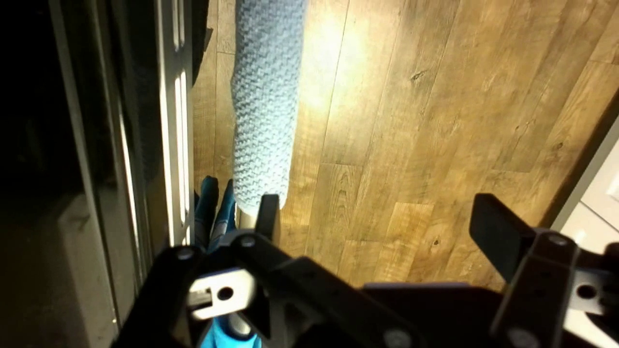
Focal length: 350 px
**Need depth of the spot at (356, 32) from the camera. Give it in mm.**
969 mm

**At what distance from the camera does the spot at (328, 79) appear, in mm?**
1027 mm

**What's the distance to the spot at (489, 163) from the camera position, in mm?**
1218 mm

